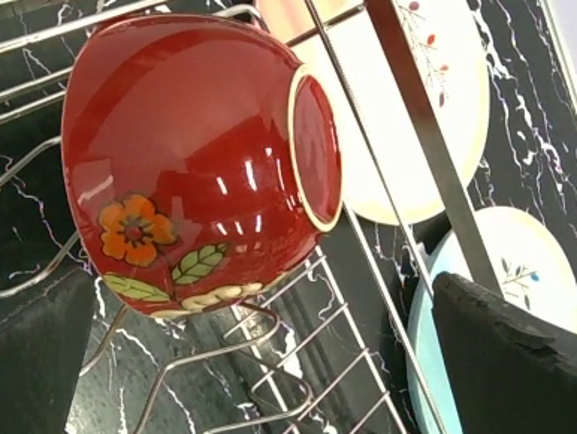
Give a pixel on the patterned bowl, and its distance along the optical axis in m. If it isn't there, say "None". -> <196, 157>, 0.170 m
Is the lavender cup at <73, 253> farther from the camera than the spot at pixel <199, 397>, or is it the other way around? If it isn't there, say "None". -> None
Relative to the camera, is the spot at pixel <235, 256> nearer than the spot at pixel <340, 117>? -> yep
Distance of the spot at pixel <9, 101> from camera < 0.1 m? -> nope
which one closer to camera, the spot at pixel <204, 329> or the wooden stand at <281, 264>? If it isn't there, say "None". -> None
